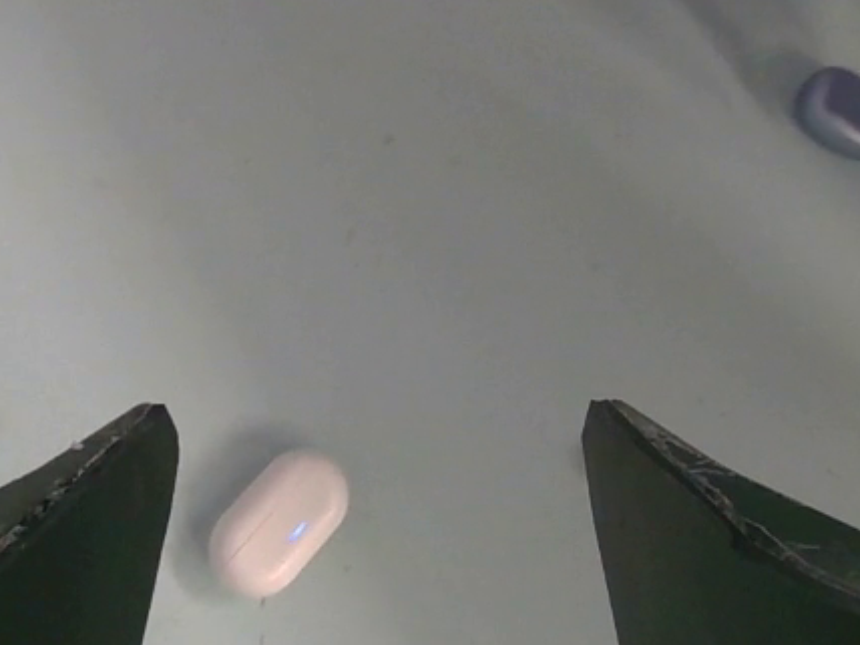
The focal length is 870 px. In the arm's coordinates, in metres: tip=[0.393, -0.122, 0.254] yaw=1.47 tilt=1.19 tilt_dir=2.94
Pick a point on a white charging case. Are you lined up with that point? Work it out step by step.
White charging case: pixel (278, 523)
Where the gripper would land if lowered straight down: (258, 519)
Error right in the image ≈ 0.008 m
Error up in the image ≈ -0.001 m
Image right, in the arm's axes = (cos(yaw), sin(yaw)) = (cos(1.47), sin(1.47)) = (0.101, 0.995)
Image up, in the arm's axes = (-sin(yaw), cos(yaw)) = (-0.995, 0.101)
Move = error right · image right + error up · image up = 0.008 · (0.101, 0.995) + (-0.001) · (-0.995, 0.101) = (0.002, 0.008) m
Target = tip + move = (0.393, -0.122) + (0.002, 0.008) = (0.395, -0.114) m
Distance to move = √(0.002² + 0.008²) = 0.008 m
Lined up (within 0.02 m)? 0.008 < 0.02, so yes
